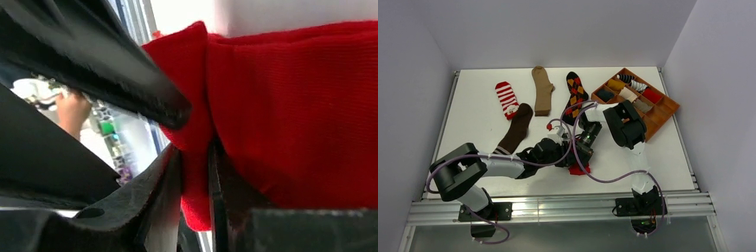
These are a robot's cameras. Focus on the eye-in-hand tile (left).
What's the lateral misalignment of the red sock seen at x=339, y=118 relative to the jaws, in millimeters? right 36
